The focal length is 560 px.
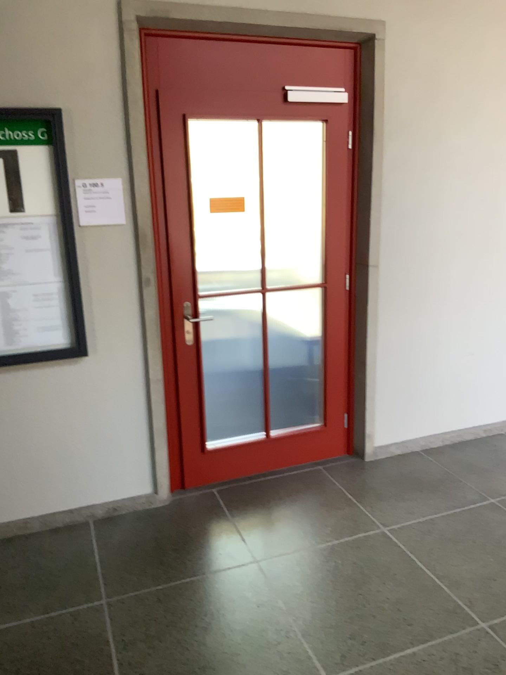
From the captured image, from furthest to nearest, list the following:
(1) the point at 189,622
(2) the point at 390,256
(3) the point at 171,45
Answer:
1. (2) the point at 390,256
2. (3) the point at 171,45
3. (1) the point at 189,622

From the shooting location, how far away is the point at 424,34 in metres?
3.05

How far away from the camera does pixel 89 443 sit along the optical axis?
9.48 feet

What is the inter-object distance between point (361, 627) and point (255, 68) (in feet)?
8.47

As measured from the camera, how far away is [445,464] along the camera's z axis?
11.1 feet

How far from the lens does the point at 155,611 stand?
2268mm

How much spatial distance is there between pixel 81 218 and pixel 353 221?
1497 mm

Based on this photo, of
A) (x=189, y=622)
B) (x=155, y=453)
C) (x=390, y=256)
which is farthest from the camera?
(x=390, y=256)

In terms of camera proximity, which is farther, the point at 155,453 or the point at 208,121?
the point at 155,453

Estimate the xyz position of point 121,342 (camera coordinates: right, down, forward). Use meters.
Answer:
(-0.66, 0.06, 2.83)

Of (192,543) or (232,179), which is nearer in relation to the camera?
(192,543)

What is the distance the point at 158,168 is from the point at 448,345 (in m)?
2.08

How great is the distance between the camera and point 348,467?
3400 mm

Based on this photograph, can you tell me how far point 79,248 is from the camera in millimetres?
2656

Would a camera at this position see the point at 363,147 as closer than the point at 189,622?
No

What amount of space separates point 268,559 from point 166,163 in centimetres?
192

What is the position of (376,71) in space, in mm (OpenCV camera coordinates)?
(660, -1367, 2982)

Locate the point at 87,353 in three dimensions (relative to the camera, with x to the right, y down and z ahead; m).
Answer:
(-0.81, 0.11, 2.78)

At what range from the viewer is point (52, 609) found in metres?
2.29

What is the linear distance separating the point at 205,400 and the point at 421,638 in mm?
1557

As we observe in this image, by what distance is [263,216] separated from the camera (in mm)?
2977

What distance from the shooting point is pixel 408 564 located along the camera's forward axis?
2.51 m

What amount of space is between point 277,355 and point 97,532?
132 centimetres
